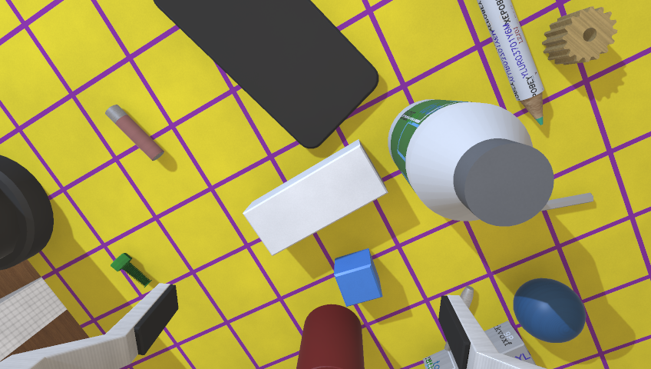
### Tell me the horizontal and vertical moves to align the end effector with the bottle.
0.057 m to the right, 0.046 m up.

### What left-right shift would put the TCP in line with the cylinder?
0.007 m to the right.

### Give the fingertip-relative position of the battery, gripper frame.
0.132 m to the left, 0.040 m up, 0.128 m forward.

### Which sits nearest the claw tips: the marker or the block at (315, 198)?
The block.

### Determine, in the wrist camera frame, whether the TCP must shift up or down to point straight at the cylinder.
Down.

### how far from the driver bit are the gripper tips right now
About 0.211 m.

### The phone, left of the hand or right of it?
Left.

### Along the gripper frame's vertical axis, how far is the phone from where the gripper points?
0.087 m up.

